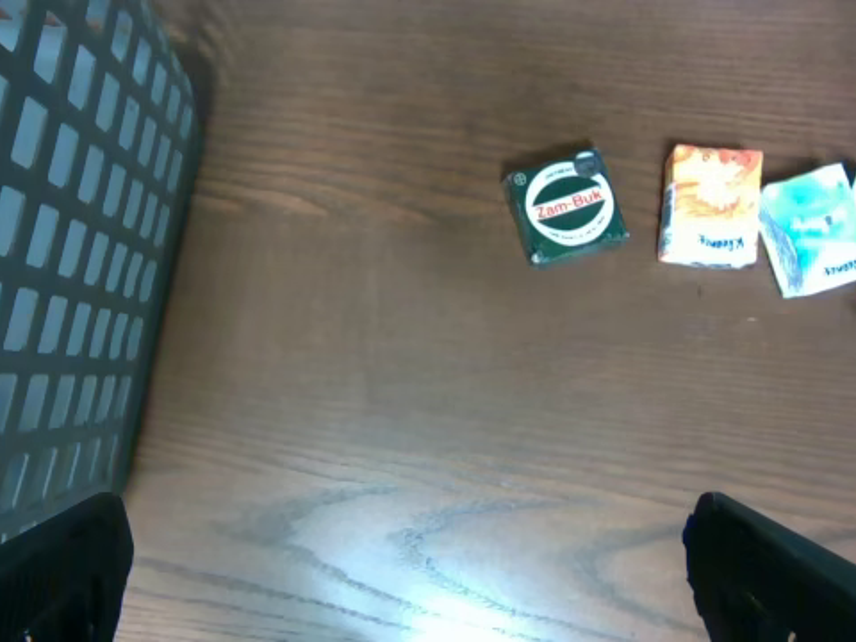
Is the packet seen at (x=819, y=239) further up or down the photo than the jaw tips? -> Up.
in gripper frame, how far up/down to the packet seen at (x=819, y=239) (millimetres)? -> Down 37 millimetres.
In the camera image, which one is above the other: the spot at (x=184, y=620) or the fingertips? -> The fingertips.
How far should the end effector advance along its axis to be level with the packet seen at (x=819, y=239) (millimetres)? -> 267 millimetres.
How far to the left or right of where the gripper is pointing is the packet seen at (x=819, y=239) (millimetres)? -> Right 255 millimetres.
